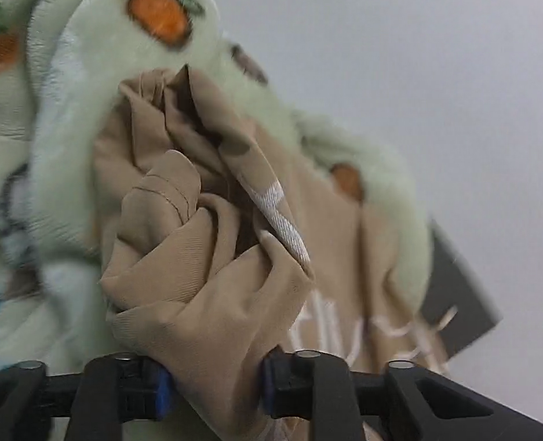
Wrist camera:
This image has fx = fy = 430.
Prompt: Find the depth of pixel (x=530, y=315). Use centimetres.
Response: approx. 38.1 cm

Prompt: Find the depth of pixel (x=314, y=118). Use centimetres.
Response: approx. 42.0 cm

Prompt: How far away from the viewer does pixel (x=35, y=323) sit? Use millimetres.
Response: approx. 200 mm

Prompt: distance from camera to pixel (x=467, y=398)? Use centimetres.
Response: approx. 8.0 cm

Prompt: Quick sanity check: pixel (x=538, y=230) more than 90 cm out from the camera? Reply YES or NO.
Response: NO

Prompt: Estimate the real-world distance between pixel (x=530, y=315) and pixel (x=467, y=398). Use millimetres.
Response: approx. 382 mm

